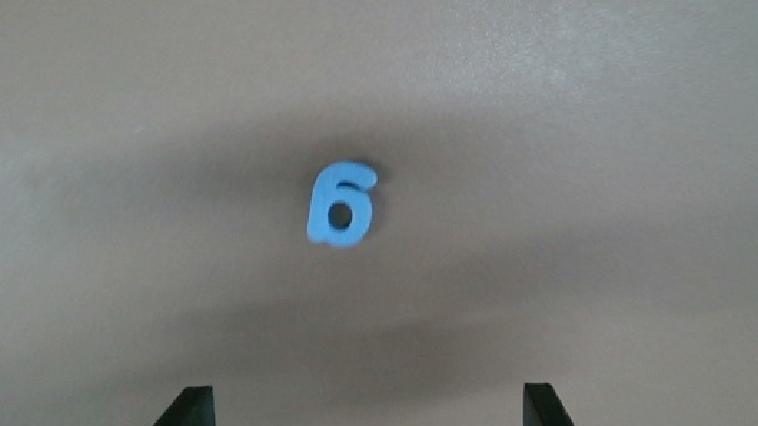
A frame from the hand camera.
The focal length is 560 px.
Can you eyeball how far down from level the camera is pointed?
78 deg
